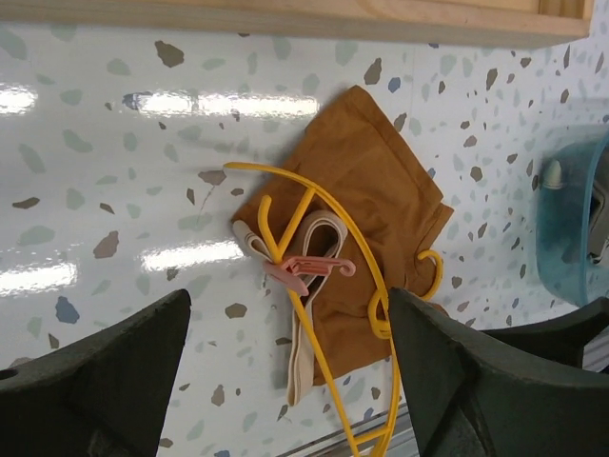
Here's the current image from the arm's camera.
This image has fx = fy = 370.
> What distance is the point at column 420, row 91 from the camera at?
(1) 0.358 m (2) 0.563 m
(1)
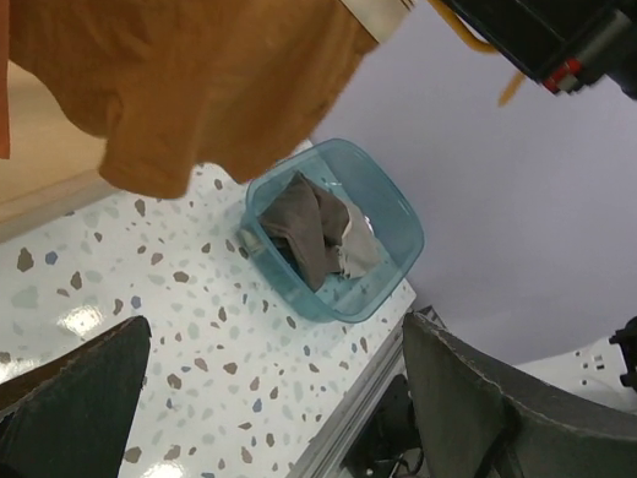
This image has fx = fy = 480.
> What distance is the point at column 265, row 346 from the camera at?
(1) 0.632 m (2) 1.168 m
(1)
